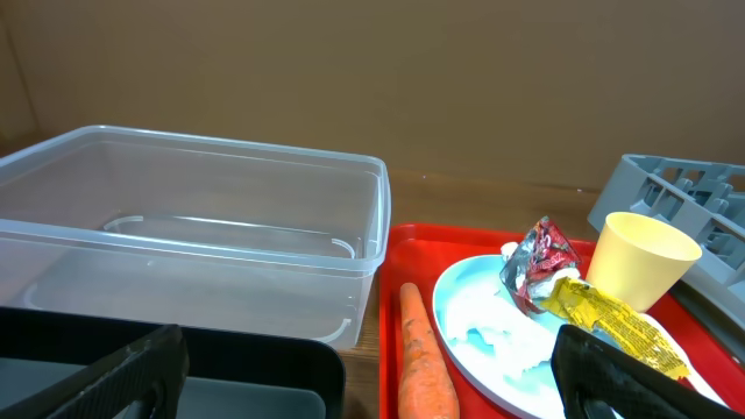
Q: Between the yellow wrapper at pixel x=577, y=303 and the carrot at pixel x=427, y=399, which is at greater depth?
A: The yellow wrapper is more distant.
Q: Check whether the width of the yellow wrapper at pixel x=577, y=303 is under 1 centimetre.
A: no
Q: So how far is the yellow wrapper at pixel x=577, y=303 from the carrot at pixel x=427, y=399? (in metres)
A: Straight line: 0.176 metres.
